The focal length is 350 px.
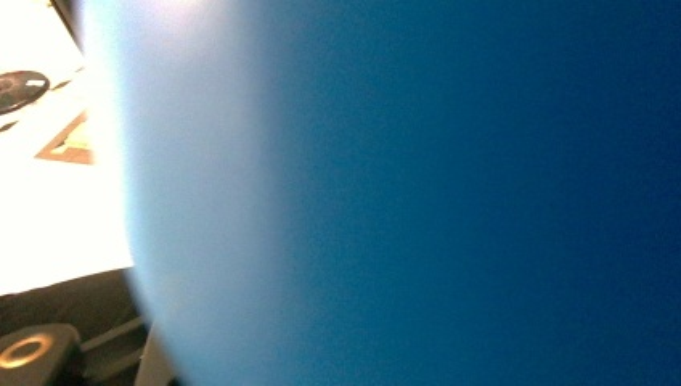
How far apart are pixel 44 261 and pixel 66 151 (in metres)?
0.654

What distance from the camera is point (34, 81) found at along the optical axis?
224.9 cm

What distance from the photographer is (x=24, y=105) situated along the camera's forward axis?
196.4cm

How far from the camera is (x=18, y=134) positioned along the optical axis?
1.733m

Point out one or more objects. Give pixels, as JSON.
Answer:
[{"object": "blue wall", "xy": [448, 193]}]

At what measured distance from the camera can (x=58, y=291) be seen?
0.392 metres

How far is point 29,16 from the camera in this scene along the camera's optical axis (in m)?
2.893

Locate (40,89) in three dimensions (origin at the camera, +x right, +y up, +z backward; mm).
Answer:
(-1846, 636, -2140)

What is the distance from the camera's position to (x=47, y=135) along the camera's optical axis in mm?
1717

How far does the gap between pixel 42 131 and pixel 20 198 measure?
1.694 ft

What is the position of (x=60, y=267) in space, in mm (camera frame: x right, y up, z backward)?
(-944, -255, -1170)

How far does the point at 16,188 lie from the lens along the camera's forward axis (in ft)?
4.760

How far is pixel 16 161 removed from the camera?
1583mm
